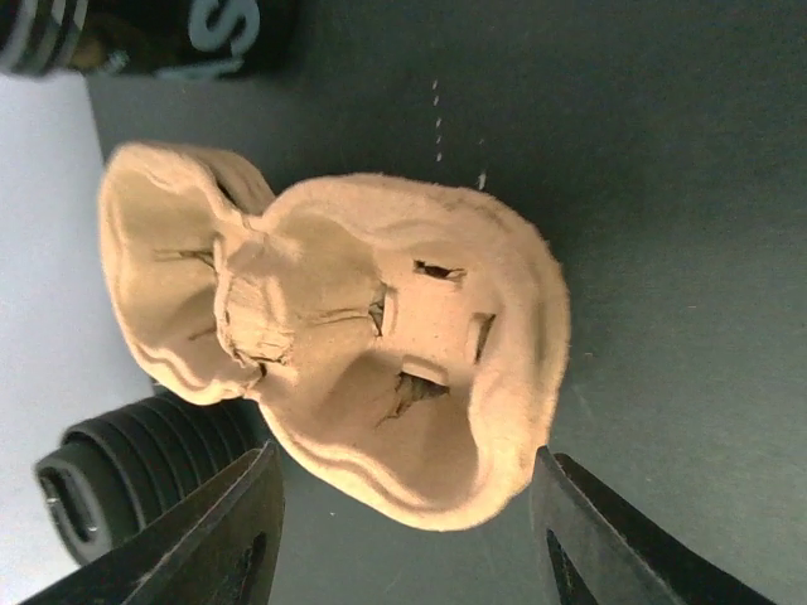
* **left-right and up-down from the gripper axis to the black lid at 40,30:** 0.11m left and 0.08m up
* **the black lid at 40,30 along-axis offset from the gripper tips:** 0.09m
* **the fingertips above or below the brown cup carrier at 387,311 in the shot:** below
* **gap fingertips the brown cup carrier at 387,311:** 0.10m
